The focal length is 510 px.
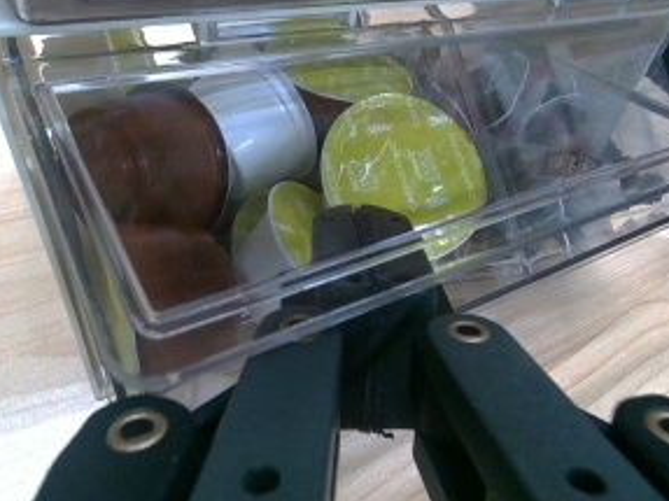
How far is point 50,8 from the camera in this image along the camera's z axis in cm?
10.1

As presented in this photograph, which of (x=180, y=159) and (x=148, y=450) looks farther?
(x=180, y=159)

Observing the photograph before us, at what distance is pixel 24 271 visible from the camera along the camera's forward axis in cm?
20.3

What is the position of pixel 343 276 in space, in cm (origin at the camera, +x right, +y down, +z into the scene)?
(0.2, 0.5, 9.2)

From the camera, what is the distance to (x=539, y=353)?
9.63 inches

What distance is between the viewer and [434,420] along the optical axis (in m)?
0.08

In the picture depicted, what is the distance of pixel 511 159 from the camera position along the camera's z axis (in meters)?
0.21

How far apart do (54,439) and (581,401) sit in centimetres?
22.1

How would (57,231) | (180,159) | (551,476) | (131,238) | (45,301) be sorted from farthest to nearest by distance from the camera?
(45,301), (180,159), (131,238), (57,231), (551,476)

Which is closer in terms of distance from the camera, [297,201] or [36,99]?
[36,99]

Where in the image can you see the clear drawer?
(178,313)

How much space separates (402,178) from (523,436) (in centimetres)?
10.5

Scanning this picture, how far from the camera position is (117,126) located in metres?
0.14

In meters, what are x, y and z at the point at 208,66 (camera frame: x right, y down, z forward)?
(-0.040, -0.058, 0.159)

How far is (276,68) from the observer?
0.16 metres

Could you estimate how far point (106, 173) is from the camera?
5.29 inches

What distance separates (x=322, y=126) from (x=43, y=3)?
8.4 cm

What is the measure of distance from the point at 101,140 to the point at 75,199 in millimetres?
29
